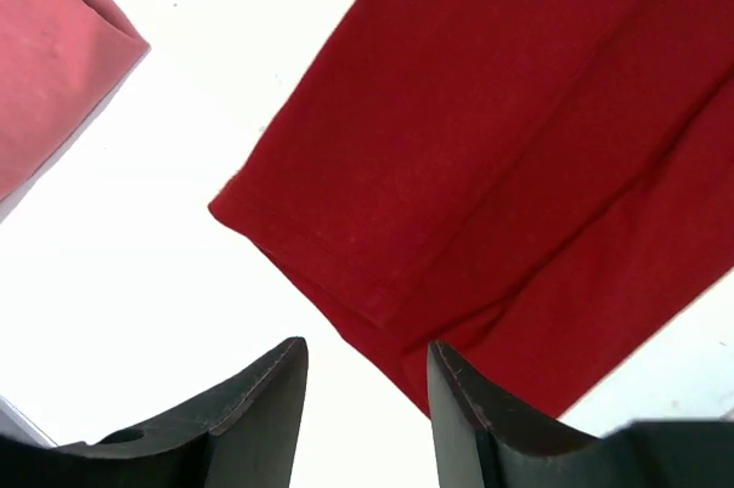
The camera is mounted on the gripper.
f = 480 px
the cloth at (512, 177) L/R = right
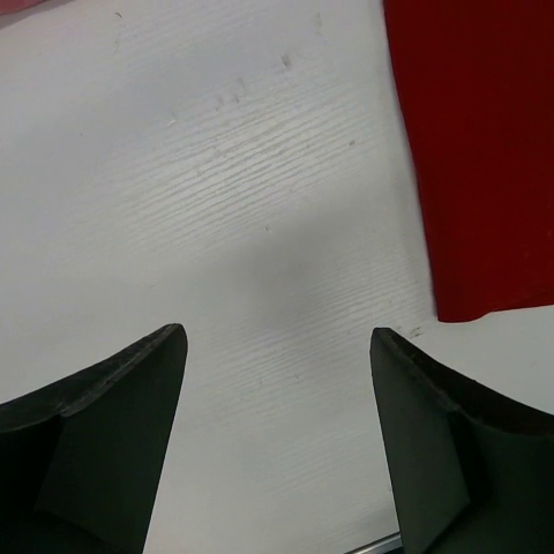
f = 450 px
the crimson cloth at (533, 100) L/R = right
